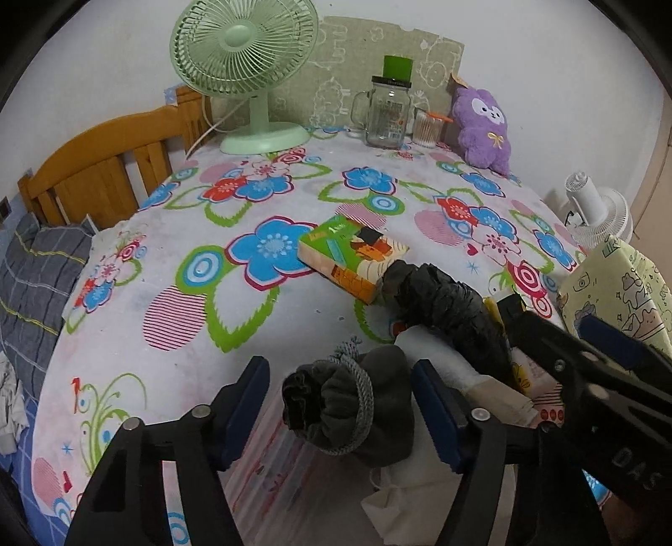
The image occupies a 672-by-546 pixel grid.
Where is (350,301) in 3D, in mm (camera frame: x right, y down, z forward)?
(9, 6, 189)

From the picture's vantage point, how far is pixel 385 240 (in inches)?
7.90

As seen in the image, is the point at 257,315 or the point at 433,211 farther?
the point at 433,211

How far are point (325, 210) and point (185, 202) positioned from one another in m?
0.182

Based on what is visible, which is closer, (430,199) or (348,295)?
(348,295)

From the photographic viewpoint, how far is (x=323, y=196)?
0.285 meters

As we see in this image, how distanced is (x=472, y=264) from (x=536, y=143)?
66.1cm

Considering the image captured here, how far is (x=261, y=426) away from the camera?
0.128 m

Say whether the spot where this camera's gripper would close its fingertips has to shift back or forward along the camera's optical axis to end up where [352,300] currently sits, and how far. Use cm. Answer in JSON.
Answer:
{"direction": "forward", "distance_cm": 5.9}

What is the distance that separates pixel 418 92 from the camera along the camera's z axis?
1.437 feet

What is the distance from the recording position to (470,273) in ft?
0.717

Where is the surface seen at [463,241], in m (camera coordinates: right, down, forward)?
(0.134, -0.056, 0.251)

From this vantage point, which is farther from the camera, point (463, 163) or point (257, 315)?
point (463, 163)

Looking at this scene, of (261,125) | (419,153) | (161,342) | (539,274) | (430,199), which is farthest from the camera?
(419,153)

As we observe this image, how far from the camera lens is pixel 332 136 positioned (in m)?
0.455

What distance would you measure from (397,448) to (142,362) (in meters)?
0.172

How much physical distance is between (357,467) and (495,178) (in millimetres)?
535

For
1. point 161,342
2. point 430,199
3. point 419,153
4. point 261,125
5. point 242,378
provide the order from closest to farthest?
point 242,378
point 161,342
point 430,199
point 261,125
point 419,153

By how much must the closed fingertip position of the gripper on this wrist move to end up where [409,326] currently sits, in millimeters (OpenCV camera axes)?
(45, -14, 28)

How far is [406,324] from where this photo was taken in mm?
161

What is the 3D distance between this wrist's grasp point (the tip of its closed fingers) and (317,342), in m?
0.038

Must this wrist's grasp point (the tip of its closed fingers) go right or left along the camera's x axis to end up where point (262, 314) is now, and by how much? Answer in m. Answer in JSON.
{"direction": "left", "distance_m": 0.053}

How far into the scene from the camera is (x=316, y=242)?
0.191m

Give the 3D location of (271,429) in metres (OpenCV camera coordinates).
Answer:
(-0.037, 0.076, 0.127)

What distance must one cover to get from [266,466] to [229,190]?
0.301m

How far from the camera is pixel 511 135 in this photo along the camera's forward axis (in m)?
0.490

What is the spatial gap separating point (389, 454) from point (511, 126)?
30.69 inches
